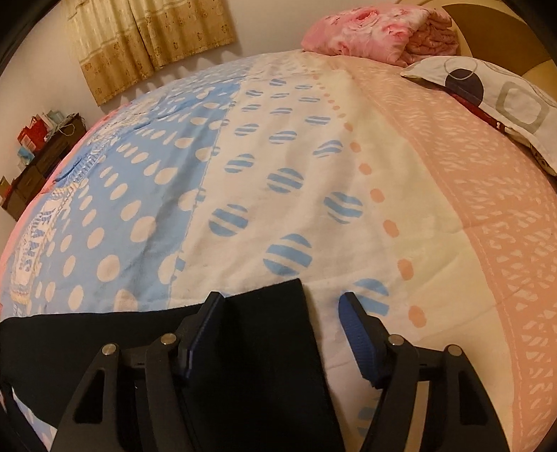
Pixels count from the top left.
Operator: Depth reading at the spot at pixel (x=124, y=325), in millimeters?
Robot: 116
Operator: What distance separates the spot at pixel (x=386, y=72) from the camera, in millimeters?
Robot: 349
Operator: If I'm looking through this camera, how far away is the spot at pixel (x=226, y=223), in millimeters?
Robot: 163
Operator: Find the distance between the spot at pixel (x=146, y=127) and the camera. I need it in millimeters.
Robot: 383
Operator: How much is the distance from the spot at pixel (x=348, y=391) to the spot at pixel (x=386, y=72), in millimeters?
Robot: 542
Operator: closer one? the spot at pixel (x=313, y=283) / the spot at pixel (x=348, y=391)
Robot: spot at pixel (x=348, y=391)
